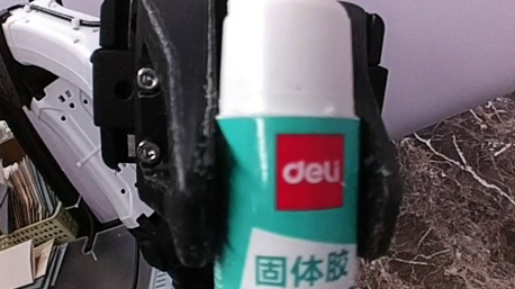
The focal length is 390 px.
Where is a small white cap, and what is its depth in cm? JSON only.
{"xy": [288, 34], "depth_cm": 5.2}
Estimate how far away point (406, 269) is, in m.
0.427
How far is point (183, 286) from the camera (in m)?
0.492
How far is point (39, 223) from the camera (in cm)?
64.7
